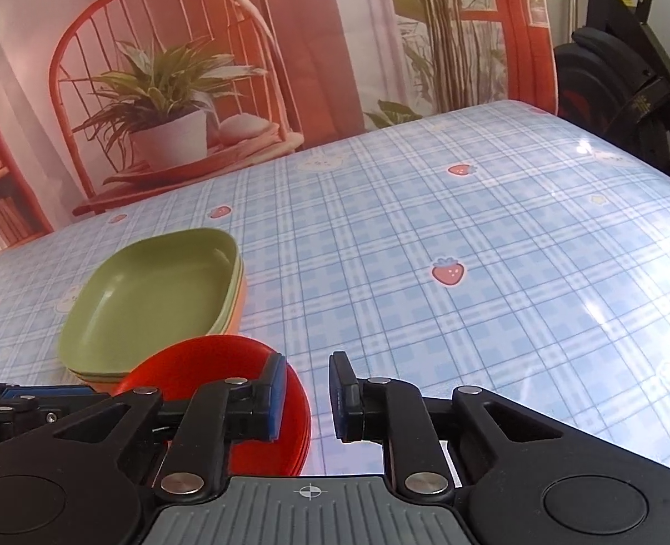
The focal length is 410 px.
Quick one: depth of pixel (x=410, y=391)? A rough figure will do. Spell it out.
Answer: Ninety-four millimetres.
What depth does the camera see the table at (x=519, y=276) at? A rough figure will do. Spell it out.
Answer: Two hundred eighty-five millimetres.
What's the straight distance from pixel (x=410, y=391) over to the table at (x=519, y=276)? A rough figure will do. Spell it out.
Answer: Two hundred twenty-five millimetres.
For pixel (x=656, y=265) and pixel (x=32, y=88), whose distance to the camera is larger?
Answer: Pixel (x=32, y=88).
